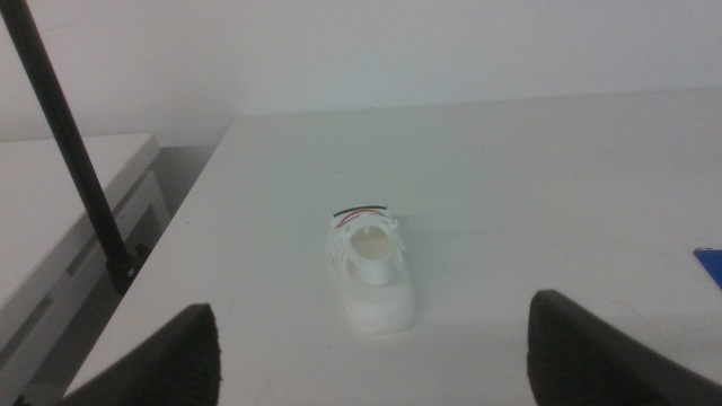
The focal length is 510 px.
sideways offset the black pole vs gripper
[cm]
Left 24.5 cm.
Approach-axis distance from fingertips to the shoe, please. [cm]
~18.5 cm.
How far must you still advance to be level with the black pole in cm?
~31.7 cm.
